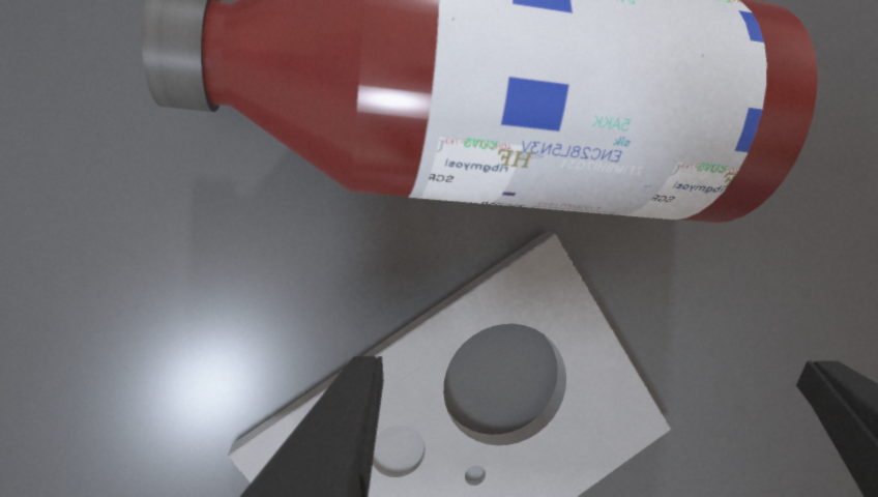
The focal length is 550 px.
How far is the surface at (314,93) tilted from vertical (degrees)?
53
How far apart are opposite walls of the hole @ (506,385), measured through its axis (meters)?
0.05
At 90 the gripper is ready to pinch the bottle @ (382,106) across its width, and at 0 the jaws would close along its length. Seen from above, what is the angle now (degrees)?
5
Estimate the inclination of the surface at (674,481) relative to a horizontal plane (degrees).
0
